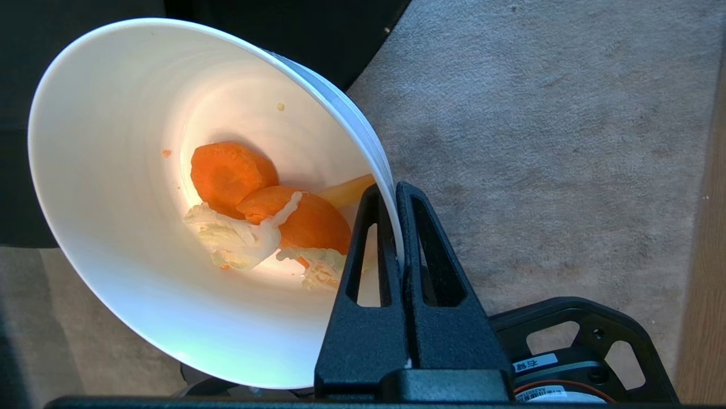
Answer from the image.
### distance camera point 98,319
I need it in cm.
I'd say 93.8 centimetres.

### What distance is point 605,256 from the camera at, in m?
Close to 0.725 metres.

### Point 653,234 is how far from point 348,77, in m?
Just about 0.722 metres.

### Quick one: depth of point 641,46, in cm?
Point 641,46 sits about 59.1 centimetres away.

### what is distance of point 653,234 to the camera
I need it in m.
0.700 metres.

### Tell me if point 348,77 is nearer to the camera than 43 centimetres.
yes

